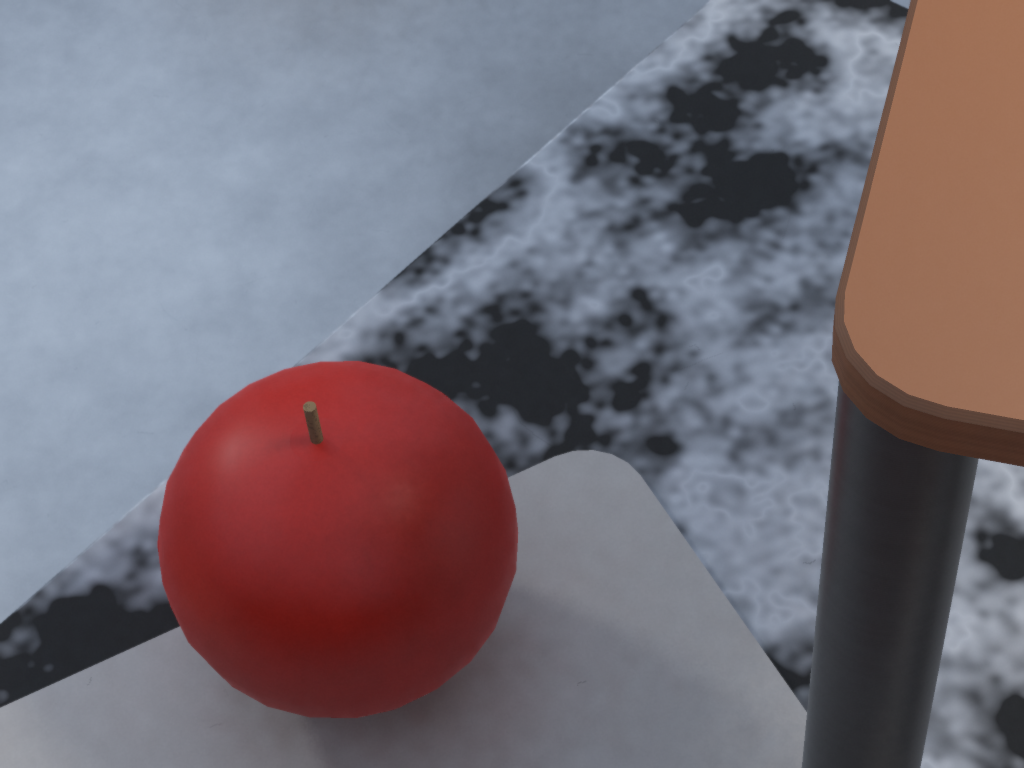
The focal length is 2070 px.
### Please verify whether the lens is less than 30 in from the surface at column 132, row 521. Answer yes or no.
Yes

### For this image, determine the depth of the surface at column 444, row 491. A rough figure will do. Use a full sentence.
From where the picture was taken, the surface at column 444, row 491 is about 16 in away.

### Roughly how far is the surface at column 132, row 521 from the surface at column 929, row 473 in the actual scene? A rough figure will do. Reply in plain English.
Straight-line distance, the surface at column 132, row 521 to the surface at column 929, row 473: 10 in.

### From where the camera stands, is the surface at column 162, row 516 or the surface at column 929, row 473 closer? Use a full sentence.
Out of the surface at column 162, row 516 and the surface at column 929, row 473, closest to the camera is the surface at column 929, row 473.

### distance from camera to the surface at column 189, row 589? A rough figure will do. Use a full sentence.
Seen from the camera, the surface at column 189, row 589 lies at a depth of 16 in.

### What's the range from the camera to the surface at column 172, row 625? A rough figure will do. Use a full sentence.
Along the camera's viewing axis, the surface at column 172, row 625 is 18 in out.

